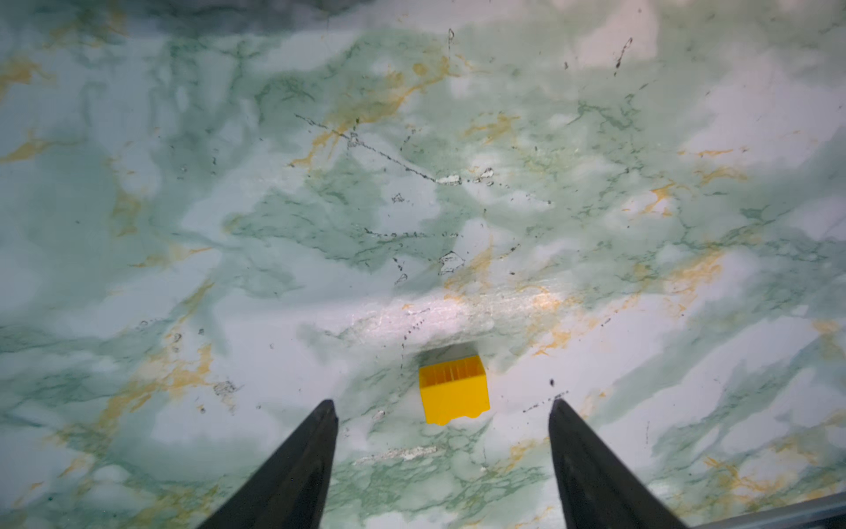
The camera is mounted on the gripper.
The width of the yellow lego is 3.1cm.
